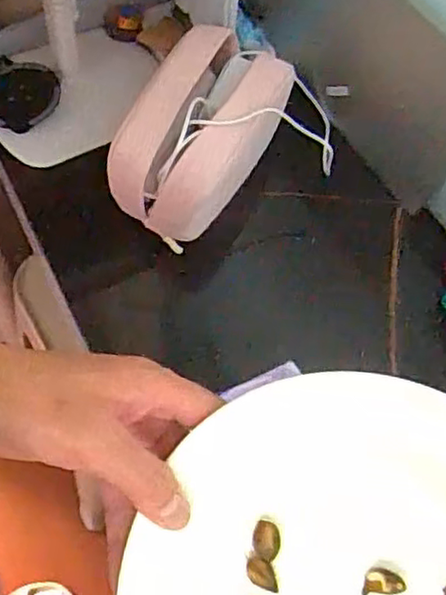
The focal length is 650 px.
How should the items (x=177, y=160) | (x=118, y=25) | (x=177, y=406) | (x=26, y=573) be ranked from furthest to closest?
1. (x=26, y=573)
2. (x=118, y=25)
3. (x=177, y=160)
4. (x=177, y=406)

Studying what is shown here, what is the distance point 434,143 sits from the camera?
70.1 centimetres

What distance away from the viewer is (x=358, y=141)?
0.756m

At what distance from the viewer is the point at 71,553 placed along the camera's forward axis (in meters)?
1.247

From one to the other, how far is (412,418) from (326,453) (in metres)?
0.043

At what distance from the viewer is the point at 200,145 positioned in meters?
0.610

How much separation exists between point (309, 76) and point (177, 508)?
1.967 ft

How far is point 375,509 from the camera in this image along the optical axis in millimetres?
328

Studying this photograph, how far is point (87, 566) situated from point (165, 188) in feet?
2.832

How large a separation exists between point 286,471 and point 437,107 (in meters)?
0.493

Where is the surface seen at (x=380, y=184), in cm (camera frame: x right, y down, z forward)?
(18.0, -13.1, 75.8)

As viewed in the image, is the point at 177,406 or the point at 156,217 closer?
the point at 177,406

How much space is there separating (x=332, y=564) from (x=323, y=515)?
2.1 cm

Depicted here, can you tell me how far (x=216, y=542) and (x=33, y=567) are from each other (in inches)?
40.38

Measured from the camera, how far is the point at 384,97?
0.720 metres

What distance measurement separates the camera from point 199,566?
321mm

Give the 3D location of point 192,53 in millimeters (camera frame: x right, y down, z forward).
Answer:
(-30, -253, 649)

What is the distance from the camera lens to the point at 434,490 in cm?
32.0

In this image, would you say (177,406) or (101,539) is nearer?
(177,406)

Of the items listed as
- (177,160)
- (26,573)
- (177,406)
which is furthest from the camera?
(26,573)

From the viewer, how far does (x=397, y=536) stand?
0.327m

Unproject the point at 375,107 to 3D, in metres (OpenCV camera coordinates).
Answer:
(0.172, -0.215, 0.733)

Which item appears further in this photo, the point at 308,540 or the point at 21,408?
the point at 308,540
